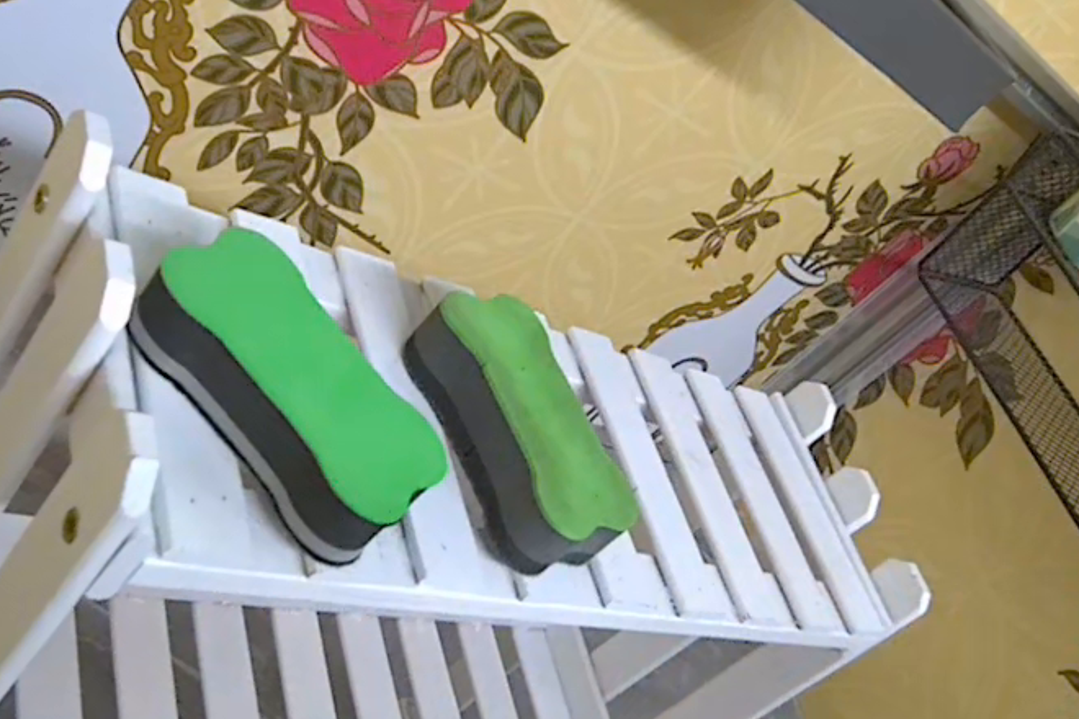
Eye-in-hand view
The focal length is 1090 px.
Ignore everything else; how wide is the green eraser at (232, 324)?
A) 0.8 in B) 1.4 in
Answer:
B) 1.4 in
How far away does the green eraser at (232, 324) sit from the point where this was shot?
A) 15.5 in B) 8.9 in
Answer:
B) 8.9 in
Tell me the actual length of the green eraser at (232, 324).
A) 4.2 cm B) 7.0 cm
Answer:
B) 7.0 cm
